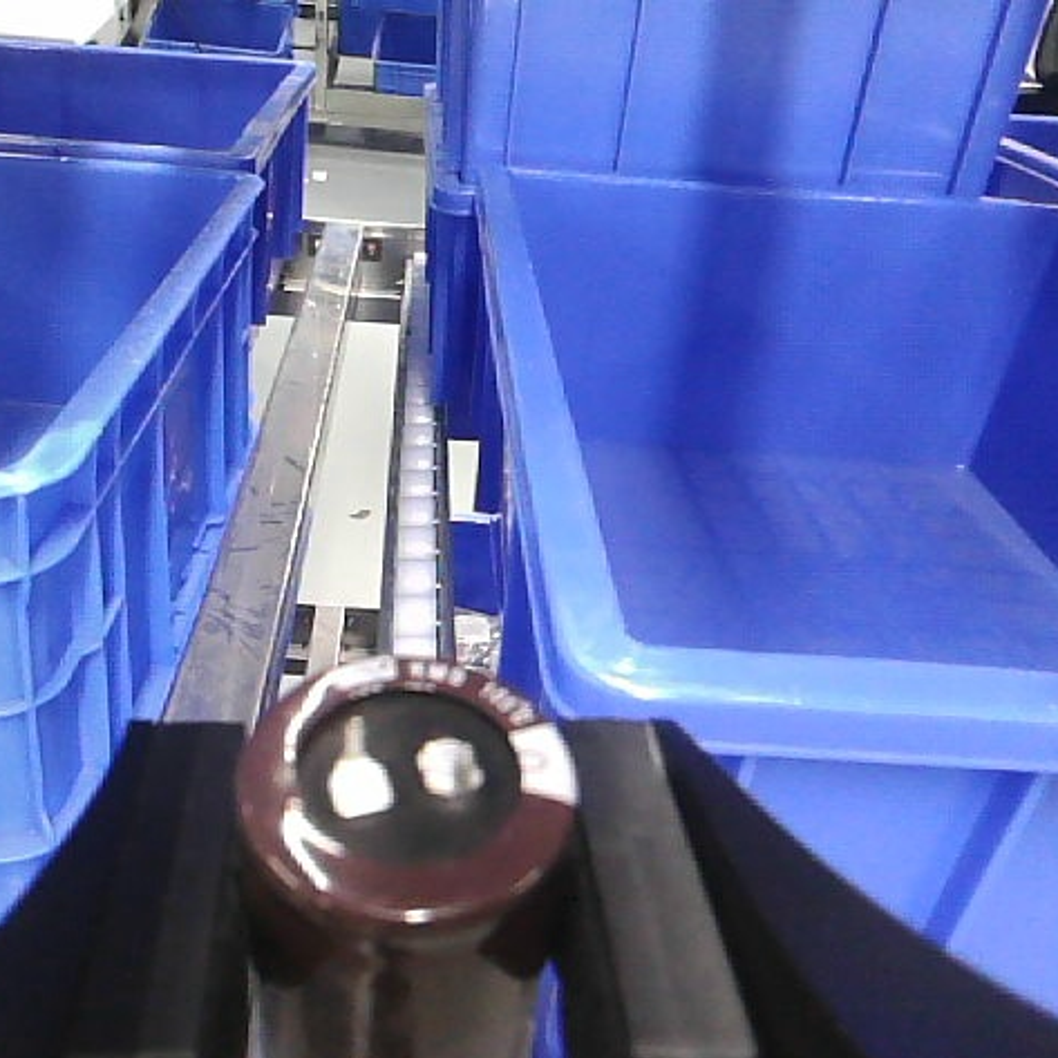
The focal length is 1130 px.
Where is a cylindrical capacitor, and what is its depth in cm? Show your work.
Position in the image: (403, 788)
Edges: (247, 865), (555, 865)
Size in the image = 555 - 247 = 308 px
Physical size ≈ 2.3 cm
Depth = focal length * physical size / size in the image = 1130 * 2.3 / 308 = 8.4 cm
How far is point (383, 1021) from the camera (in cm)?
7.2
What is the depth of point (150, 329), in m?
0.394
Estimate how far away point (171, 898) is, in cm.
8.3
